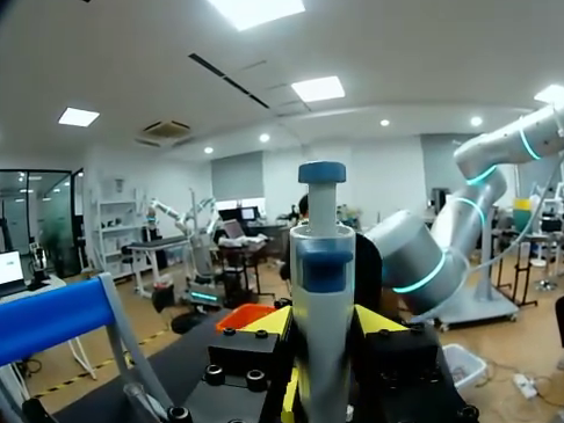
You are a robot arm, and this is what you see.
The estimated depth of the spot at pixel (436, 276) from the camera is 0.29 m.
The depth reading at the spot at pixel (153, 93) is 2.50 m.
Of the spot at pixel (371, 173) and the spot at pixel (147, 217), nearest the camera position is the spot at pixel (147, 217).
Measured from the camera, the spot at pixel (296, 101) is 3.36 m away.
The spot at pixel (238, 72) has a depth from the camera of 2.42 m.
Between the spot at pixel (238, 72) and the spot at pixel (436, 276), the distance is 2.78 m.
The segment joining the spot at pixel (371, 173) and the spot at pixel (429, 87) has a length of 2.52 m.
